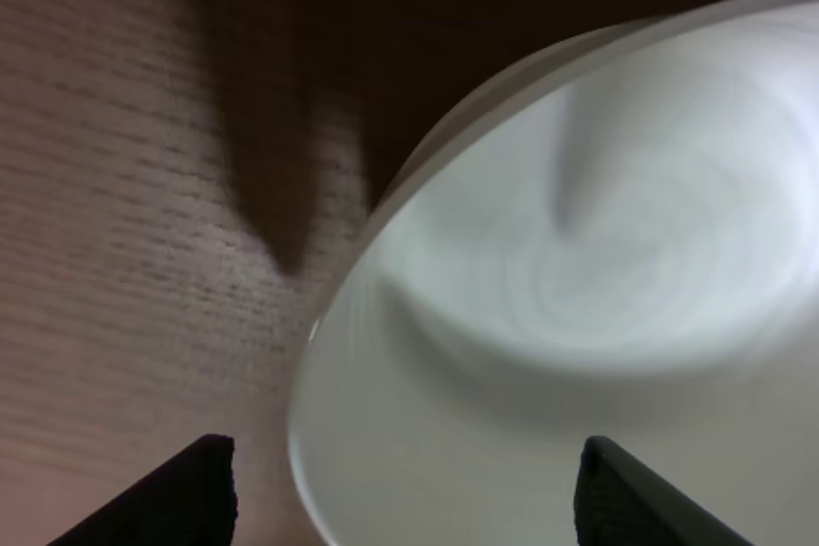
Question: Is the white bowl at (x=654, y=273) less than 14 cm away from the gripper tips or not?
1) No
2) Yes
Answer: 2)

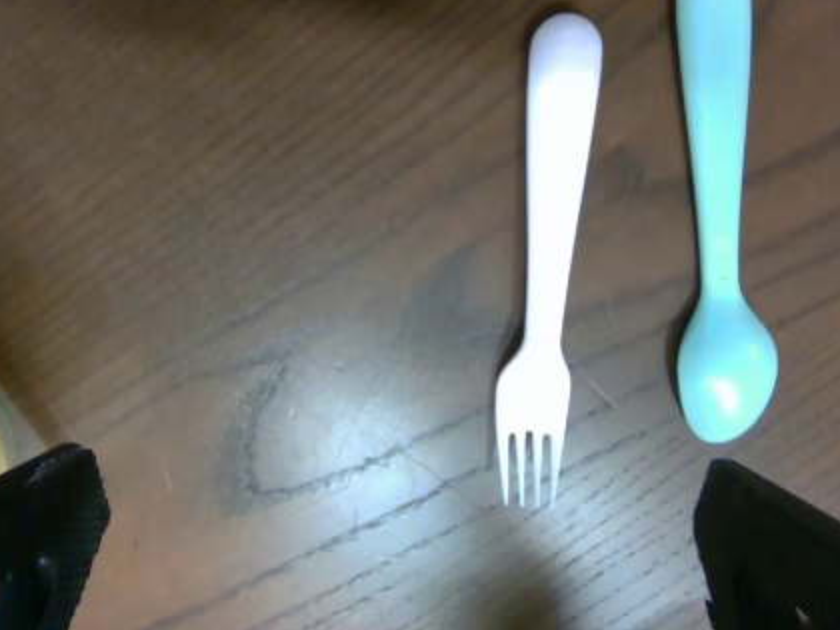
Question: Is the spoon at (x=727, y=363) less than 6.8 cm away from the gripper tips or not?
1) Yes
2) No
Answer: 2)

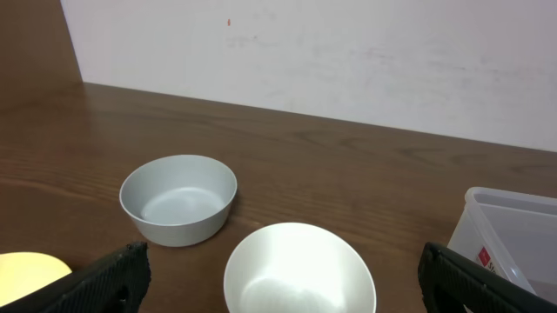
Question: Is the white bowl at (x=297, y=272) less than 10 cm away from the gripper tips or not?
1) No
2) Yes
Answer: 1)

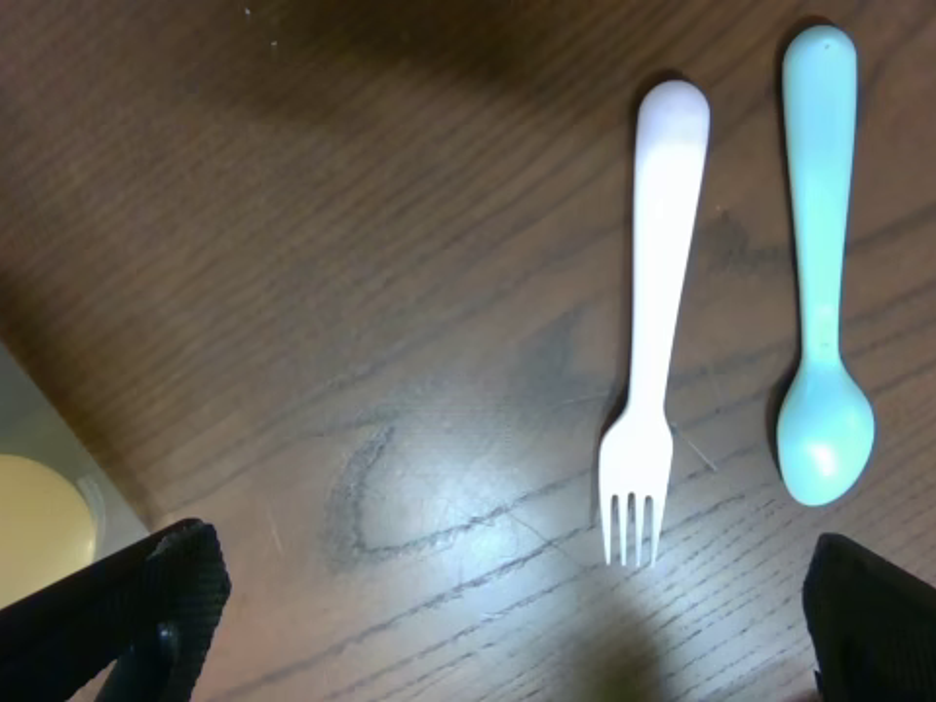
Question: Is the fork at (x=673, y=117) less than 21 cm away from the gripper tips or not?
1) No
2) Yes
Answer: 2)

